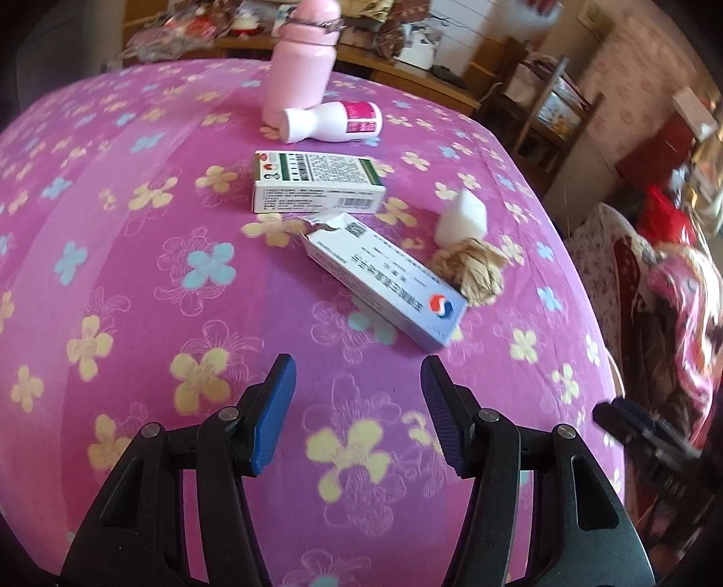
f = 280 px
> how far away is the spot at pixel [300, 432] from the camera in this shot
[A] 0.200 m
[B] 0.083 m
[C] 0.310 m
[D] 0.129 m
D
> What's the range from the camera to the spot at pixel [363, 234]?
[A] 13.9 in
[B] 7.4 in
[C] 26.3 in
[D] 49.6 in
B
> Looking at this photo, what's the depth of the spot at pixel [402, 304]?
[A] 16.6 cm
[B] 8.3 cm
A
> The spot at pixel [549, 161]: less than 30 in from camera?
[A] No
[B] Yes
A
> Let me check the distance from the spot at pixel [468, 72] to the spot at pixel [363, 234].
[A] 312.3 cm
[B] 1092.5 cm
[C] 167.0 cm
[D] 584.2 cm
C
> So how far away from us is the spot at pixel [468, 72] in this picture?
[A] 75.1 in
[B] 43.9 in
B
